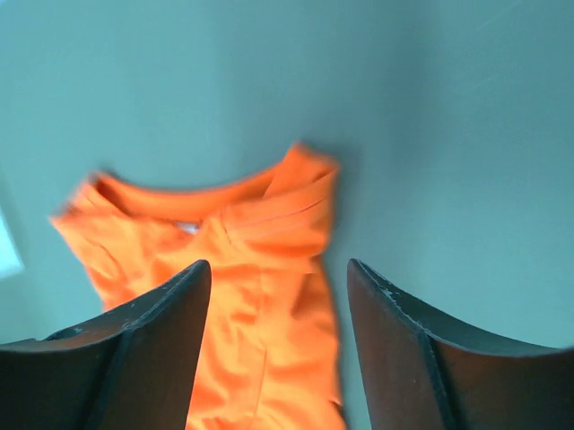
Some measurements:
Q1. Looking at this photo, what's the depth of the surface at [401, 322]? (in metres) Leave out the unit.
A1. 0.083

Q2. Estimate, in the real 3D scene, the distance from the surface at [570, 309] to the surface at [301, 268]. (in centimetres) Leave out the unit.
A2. 14.2

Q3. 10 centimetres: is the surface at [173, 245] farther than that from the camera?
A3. Yes

